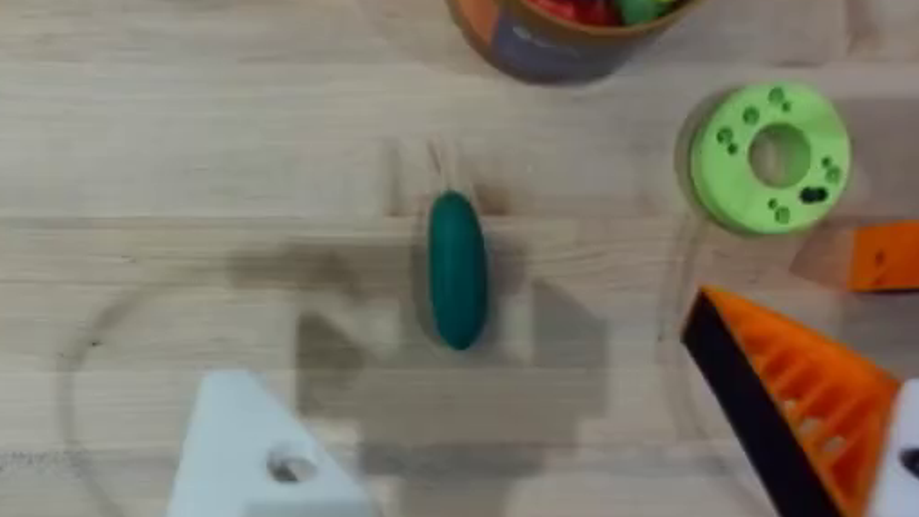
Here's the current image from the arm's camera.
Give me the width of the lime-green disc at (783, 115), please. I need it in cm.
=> Approximately 9.8 centimeters.
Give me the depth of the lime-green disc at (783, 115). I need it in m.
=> Approximately 0.407 meters.
